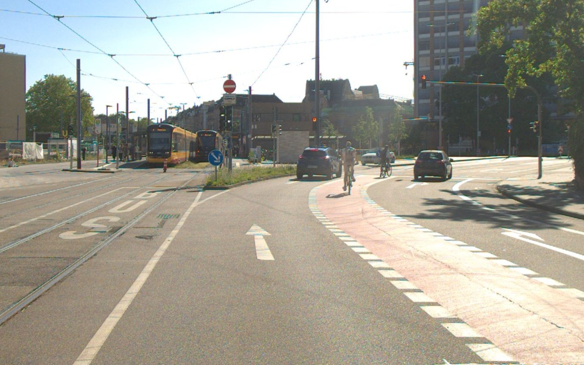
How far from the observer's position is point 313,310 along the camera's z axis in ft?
22.4

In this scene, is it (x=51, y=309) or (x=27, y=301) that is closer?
(x=51, y=309)

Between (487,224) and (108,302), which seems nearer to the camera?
(108,302)

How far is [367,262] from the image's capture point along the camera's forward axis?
383 inches

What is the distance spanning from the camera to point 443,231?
13827 millimetres

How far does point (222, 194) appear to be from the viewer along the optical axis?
23.7m

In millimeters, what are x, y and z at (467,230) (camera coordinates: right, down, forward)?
(3476, 909, 14044)

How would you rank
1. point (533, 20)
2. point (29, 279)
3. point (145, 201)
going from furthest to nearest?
1. point (533, 20)
2. point (145, 201)
3. point (29, 279)

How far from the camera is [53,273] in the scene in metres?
8.67

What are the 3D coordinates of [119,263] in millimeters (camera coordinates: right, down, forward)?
(-2308, 1038, 9279)

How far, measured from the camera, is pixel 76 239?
38.6 ft

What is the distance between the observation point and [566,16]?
34382mm

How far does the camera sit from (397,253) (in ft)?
35.0

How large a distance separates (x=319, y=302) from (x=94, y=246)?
5066 millimetres

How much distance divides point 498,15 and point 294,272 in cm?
3304

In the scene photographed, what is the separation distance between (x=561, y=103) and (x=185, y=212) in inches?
930

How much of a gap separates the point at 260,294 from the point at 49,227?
7.57 m

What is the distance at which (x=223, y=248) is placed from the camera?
1098 cm

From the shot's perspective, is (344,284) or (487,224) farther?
(487,224)

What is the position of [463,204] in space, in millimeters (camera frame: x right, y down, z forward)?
(5321, 636, 21887)

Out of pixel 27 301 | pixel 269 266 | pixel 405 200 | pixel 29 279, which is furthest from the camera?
pixel 405 200

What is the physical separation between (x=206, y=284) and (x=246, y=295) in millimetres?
662

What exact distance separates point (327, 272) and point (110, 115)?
5167cm
